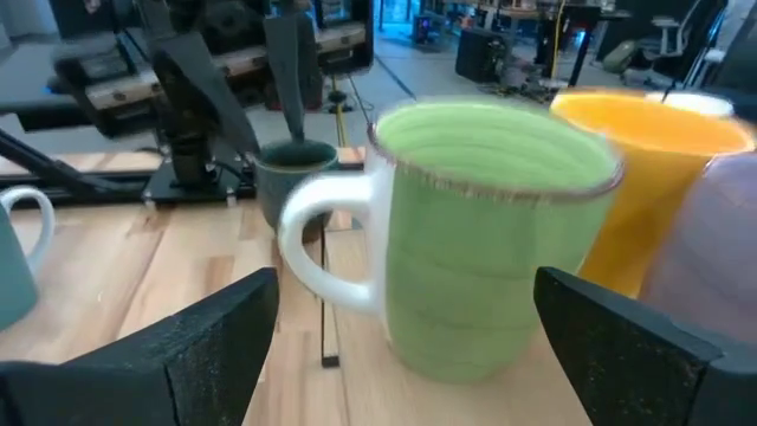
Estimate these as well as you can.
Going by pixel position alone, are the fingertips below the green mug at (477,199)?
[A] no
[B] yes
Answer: B
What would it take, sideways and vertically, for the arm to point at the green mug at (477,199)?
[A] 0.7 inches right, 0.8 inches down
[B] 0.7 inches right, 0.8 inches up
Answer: B
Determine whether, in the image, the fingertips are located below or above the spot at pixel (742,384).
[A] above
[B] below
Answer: A
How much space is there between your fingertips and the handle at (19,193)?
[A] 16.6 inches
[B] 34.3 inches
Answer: A
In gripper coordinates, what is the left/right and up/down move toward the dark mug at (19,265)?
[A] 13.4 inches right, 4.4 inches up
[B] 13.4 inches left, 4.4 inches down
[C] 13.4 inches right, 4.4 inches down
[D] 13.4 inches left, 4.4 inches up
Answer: B
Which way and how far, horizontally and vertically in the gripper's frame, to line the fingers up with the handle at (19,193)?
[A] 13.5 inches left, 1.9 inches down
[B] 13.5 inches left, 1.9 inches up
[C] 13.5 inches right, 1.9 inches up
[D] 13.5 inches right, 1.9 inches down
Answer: A
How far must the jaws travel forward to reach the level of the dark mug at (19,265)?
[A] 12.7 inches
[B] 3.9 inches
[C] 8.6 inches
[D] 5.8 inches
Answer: C
